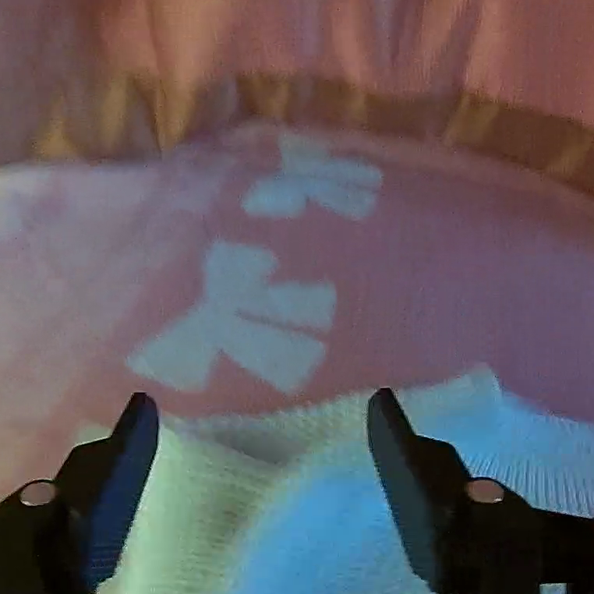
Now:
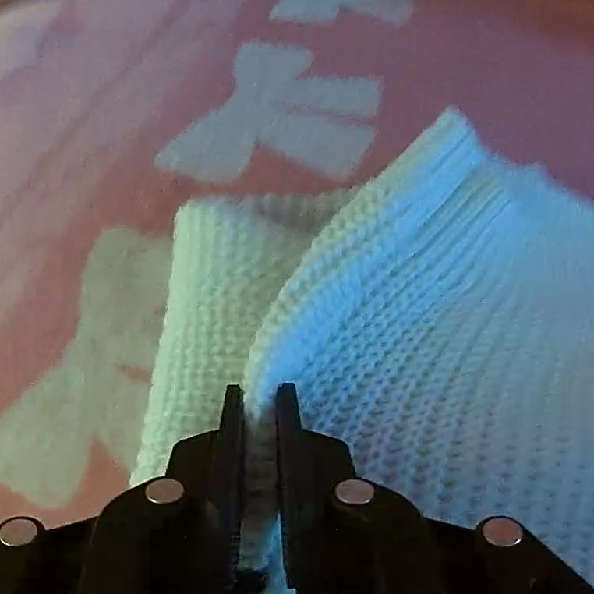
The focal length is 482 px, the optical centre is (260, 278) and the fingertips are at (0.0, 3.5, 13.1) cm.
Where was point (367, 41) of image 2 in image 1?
[327, 241]
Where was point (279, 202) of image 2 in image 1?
[236, 425]
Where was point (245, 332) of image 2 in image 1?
[208, 562]
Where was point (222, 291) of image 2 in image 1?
[186, 518]
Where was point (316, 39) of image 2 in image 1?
[280, 238]
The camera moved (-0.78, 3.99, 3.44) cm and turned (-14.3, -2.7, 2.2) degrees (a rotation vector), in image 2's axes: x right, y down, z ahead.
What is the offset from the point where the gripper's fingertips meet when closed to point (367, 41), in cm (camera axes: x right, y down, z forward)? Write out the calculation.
Same point in image 1: (327, 241)
Lens distortion: too large to triangulate
Estimated depth: about 25.7 cm
Right of the camera: about 6.4 cm
Down from the camera: about -14.1 cm
From the fingertips = (right, down, depth) - fingertips = (6.4, -14.1, 25.7) - (0.0, 3.5, 13.1) = (6.4, -17.6, 12.6) cm
Would the fingertips close on that exact spot? no
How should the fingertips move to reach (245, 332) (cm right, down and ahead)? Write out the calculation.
Same point in image 1: (208, 562)
Lens distortion: too large to triangulate
Estimated depth: about 14.4 cm
Right of the camera = (x - centre x) * depth / focal length = (245 - 260) * 14.4 / 482 = -0.4 cm
Down from the camera = (y - centre y) * depth / focal length = (332 - 278) * 14.4 / 482 = 1.6 cm
From the fingertips = (right, down, depth) - fingertips = (-0.4, 1.6, 14.4) - (0.0, 3.5, 13.1) = (-0.4, -1.9, 1.3) cm
Would the fingertips close on that exact spot? no
